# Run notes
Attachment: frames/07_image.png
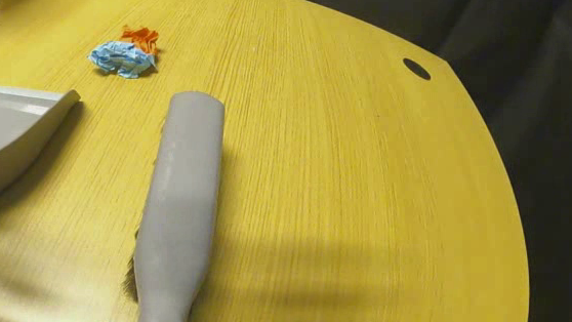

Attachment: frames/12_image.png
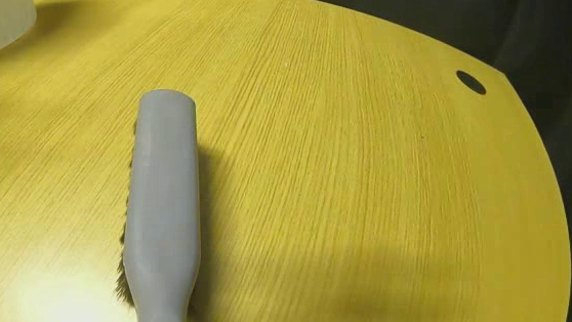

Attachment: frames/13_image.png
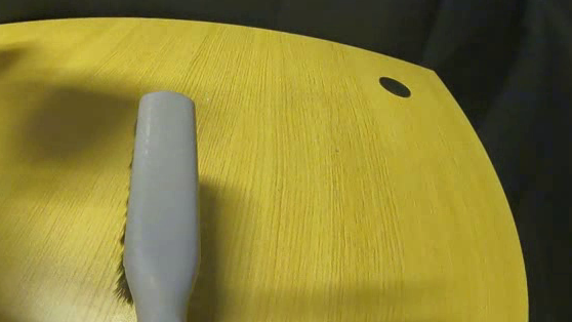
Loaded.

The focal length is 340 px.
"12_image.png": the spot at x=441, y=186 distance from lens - 9 inches
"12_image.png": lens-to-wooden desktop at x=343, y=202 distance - 8 inches
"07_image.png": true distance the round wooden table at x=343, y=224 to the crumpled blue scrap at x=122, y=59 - 9 inches
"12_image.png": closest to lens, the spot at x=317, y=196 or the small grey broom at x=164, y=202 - the small grey broom at x=164, y=202
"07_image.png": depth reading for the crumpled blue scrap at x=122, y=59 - 9 inches
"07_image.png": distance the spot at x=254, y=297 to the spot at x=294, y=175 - 4 inches
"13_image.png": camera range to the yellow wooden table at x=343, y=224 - 9 inches
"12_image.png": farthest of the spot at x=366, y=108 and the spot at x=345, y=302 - the spot at x=366, y=108
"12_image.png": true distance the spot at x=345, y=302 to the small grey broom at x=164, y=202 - 4 inches
